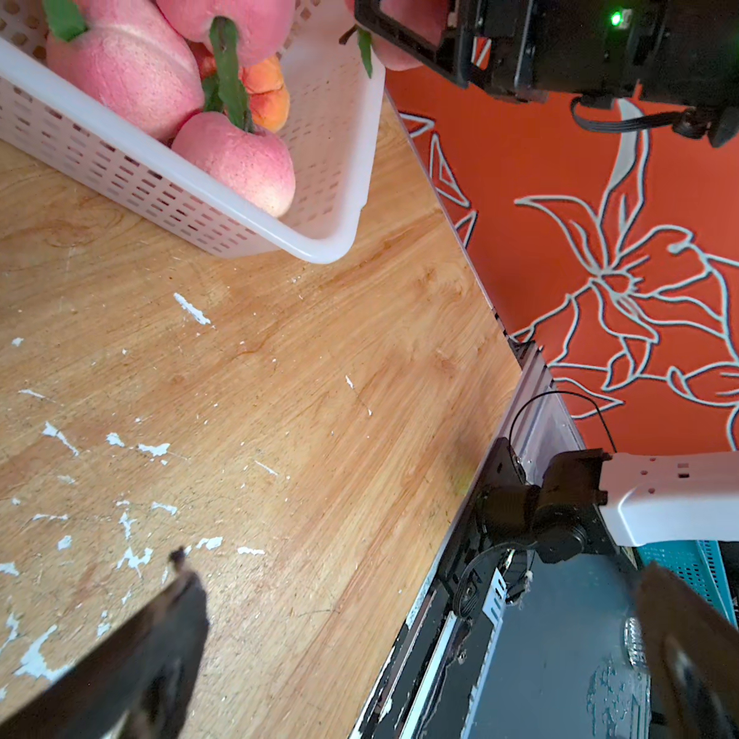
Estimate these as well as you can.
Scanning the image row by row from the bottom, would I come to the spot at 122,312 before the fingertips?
No.
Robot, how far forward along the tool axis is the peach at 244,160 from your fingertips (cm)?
Close to 20.4 centimeters.
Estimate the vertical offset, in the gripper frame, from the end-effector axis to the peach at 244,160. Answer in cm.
Go 7.5 centimeters up.
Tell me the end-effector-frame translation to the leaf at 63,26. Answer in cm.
The gripper should go 16.8 centimeters left, 13.2 centimeters up and 18.5 centimeters forward.
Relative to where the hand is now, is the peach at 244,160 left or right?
From what I can see, left.
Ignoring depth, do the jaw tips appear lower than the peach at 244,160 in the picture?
Yes.
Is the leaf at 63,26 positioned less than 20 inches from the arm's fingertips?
Yes.
